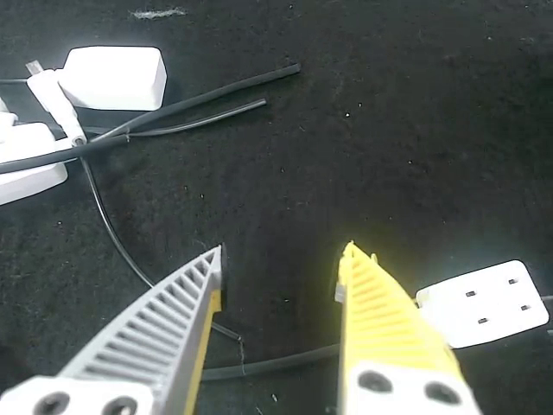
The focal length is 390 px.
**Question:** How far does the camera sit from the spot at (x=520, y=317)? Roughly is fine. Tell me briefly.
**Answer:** About 17 centimeters from the camera.

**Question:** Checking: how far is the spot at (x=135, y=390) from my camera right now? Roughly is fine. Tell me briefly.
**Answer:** The camera is 7 centimeters from the spot at (x=135, y=390).

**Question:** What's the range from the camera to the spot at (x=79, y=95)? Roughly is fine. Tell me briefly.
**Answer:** That's 20 centimeters.

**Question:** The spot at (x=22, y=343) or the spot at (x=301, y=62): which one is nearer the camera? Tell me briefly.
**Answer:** It looks like the spot at (x=22, y=343) is nearer.

